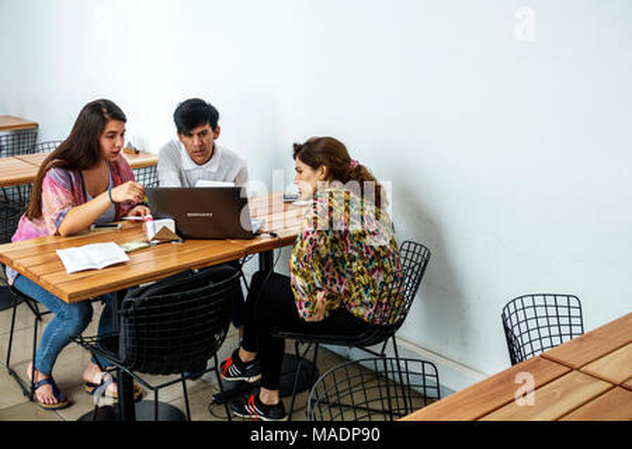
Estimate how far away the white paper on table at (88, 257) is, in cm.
266.6
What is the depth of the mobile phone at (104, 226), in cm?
316.0
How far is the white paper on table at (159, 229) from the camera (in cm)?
288.5
